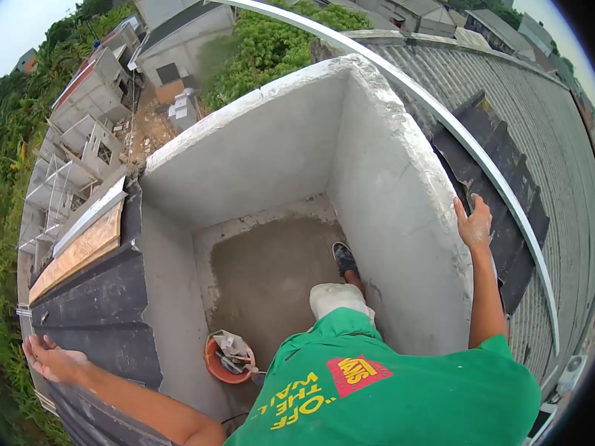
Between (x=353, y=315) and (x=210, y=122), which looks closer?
(x=353, y=315)

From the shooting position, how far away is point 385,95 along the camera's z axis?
568 mm

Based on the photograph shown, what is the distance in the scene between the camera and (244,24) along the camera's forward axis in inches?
161.66

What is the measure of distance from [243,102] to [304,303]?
107.6cm

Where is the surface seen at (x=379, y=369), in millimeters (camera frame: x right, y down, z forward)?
(106, 180, 227)

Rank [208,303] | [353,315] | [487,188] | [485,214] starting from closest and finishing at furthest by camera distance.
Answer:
[485,214]
[353,315]
[487,188]
[208,303]

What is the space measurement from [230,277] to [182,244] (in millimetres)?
355

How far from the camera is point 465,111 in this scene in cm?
80.3

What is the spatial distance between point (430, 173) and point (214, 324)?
1.34 metres

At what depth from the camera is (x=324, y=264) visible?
1.32 m

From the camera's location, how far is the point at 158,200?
901mm

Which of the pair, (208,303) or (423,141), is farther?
(208,303)

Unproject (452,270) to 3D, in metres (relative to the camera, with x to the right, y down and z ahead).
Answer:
(0.370, 0.113, 0.441)

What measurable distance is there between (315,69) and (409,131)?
1.196 ft

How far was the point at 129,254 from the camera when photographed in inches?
24.57

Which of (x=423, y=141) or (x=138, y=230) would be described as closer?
(x=423, y=141)

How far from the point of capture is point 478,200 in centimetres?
38.2

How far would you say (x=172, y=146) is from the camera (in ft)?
2.34

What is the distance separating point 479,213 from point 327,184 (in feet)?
3.40

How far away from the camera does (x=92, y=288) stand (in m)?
0.70

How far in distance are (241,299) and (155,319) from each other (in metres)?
0.60

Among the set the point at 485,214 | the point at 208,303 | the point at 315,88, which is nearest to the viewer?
the point at 485,214

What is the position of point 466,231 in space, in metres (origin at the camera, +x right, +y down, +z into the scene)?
(0.345, 0.019, 0.368)
